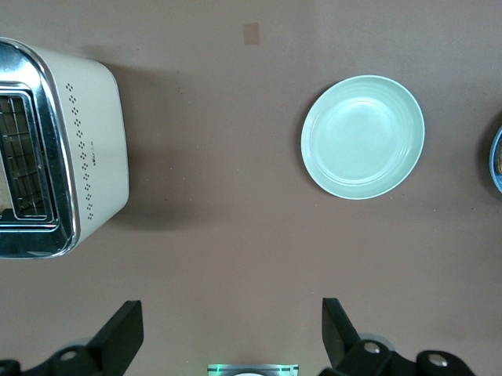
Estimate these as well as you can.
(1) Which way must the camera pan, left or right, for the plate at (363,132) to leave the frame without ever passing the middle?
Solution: left
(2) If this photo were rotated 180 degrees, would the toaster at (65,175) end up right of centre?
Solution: yes
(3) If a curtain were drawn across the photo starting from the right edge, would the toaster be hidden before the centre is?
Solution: no
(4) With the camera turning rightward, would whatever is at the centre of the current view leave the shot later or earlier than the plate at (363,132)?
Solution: earlier
